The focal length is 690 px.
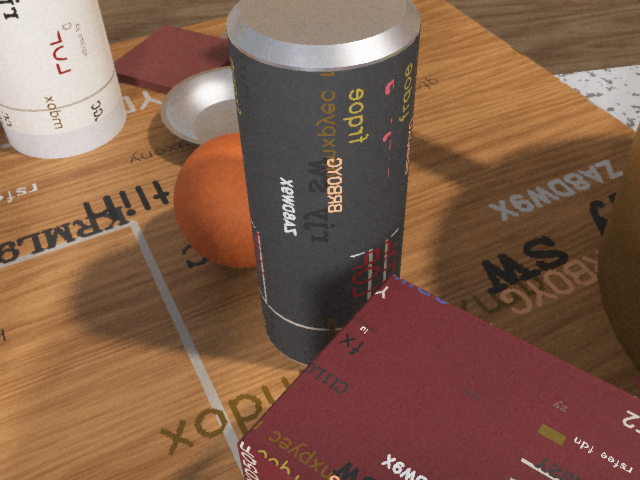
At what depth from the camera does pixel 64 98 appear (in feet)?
1.118

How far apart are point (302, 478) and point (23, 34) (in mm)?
256

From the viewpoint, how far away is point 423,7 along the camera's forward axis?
476 millimetres

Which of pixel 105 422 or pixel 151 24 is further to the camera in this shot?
pixel 151 24

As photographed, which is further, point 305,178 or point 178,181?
point 178,181

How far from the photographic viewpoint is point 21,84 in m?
0.331

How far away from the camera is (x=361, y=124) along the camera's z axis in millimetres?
183

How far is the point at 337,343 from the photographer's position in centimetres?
17.3

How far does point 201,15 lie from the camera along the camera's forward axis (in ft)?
2.269

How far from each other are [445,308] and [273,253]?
0.218 feet

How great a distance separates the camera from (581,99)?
0.390 meters

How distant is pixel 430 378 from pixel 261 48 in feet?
0.301

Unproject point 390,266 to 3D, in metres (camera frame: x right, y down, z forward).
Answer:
(0.024, 0.009, 0.234)

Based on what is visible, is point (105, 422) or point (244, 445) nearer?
point (244, 445)

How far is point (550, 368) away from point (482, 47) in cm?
31.2

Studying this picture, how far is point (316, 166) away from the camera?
0.627ft

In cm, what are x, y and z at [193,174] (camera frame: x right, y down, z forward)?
(-4.9, -2.6, 26.9)
